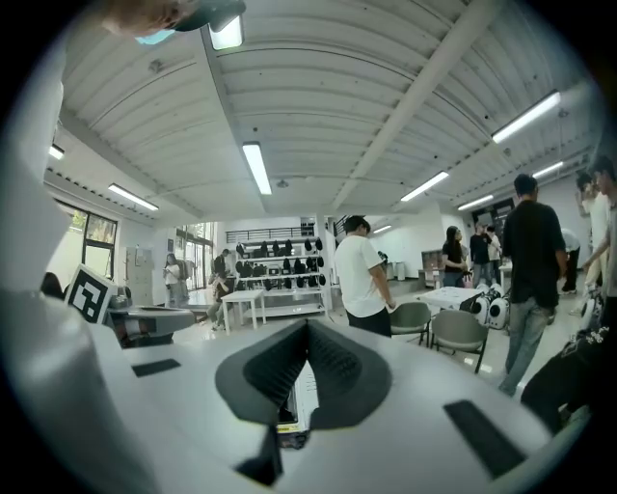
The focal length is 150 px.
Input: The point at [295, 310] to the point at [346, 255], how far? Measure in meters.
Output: They're about 2.81 meters apart.
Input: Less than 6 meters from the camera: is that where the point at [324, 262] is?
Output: Yes.
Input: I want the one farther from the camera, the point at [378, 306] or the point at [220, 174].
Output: The more distant is the point at [220, 174].
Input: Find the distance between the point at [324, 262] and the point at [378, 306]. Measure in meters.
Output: approx 2.55 meters
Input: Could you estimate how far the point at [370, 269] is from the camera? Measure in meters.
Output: Its depth is about 1.06 meters.
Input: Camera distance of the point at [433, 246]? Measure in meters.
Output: That's 4.05 meters.
